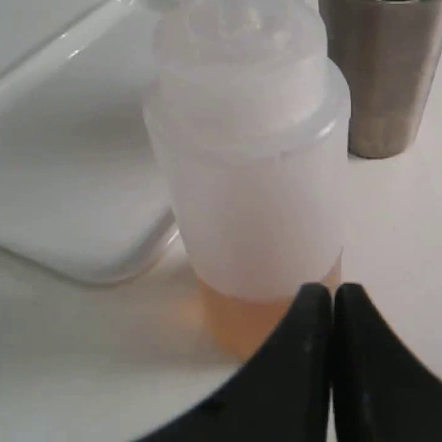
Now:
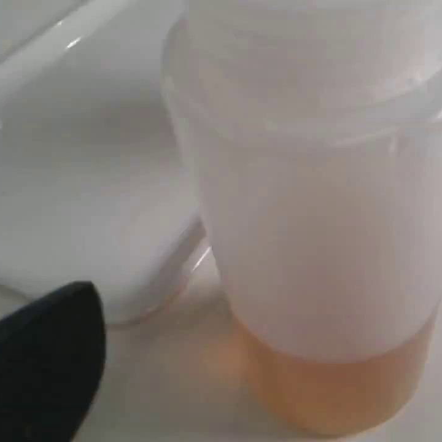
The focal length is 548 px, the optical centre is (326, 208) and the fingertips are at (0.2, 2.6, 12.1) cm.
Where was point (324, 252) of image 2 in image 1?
[245, 225]
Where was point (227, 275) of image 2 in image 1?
[189, 247]
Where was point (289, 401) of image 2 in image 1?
[232, 335]
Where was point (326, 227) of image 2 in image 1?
[245, 210]
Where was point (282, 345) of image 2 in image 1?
[225, 289]
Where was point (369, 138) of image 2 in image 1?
[268, 156]
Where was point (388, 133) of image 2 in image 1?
[279, 152]
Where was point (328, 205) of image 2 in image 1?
[245, 196]
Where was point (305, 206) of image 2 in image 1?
[231, 196]
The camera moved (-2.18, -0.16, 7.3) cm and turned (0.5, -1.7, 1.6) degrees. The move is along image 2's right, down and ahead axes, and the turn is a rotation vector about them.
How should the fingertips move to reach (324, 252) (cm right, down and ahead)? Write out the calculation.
In image 1: (245, 225)
Lens distortion: small
Corrected for the turn = (245, 225) rotated by (-0.5, 1.7, -1.6) degrees = (262, 232)
Parallax in x = 262 - 324 = -62 px
Pixels from centre = 262 - 326 = -64 px
Depth = (focal length * move right - pixels from centre * move ahead) / parallax = (548 * (-2.18) - (-64) * 7.3) / (-62) = (-1194.64 - (-467.2)) / (-62) = -727.44 / (-62) = 11.7 cm
Right of the camera = (x - centre x) * depth / focal length = (324 - 326) * 11.7 / 548 = 0.0 cm
Down from the camera = (y - centre y) * depth / focal length = (252 - 208) * 11.7 / 548 = 0.9 cm
Offset = (right, down, depth) - fingertips = (0.0, 0.9, 11.7) - (0.2, 2.6, 12.1) = (-0.2, -1.7, -0.4) cm
Is that point where the fingertips would close? maybe
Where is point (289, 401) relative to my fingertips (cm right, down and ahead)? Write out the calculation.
In image 1: (232, 335)
Lens distortion: small
Corrected for the turn = (232, 335) rotated by (-0.5, 1.7, -1.6) degrees = (252, 342)
Parallax in y = 342 - 401 = -59 px
Pixels from centre = 342 - 208 = 134 px
Depth = (focal length * move down - pixels from centre * move ahead) / parallax = (548 * (-0.16) - 134 * 7.3) / (-59) = (-87.68 - 978.2) / (-59) = -1065.88 / (-59) = 18.1 cm
Right of the camera = (x - centre x) * depth / focal length = (289 - 326) * 18.1 / 548 = -1.2 cm
Down from the camera = (y - centre y) * depth / focal length = (401 - 208) * 18.1 / 548 = 6.4 cm
Offset = (right, down, depth) - fingertips = (-1.2, 6.4, 18.1) - (0.2, 2.6, 12.1) = (-1.4, 3.8, 6.0) cm
Is that point where the fingertips would close? no
